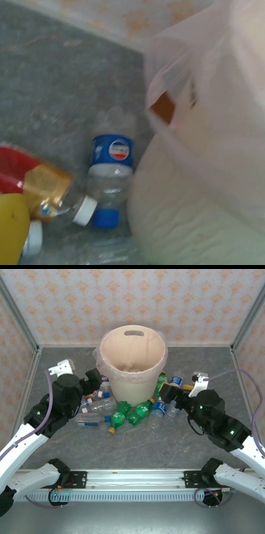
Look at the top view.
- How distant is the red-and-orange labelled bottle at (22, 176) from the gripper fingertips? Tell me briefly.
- 11.5 inches in a straight line.
